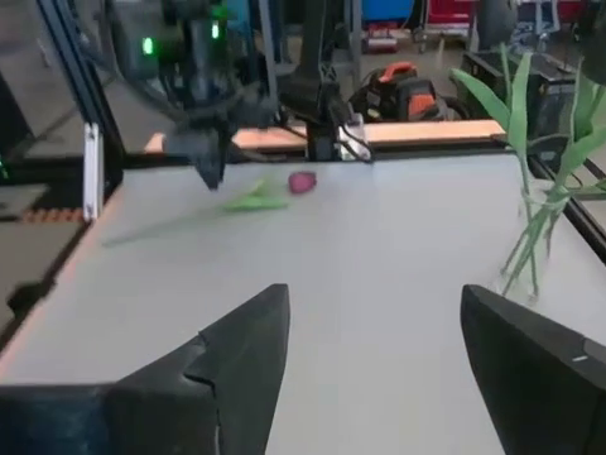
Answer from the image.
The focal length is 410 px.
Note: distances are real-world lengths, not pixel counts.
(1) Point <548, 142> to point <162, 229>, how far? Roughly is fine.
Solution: 65 cm
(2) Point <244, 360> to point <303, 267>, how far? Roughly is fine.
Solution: 46 cm
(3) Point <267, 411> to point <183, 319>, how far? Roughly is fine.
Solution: 42 cm
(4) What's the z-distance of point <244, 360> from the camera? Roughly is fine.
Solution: 7 cm
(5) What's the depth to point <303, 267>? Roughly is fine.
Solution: 53 cm
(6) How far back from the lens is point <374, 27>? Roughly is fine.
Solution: 368 cm
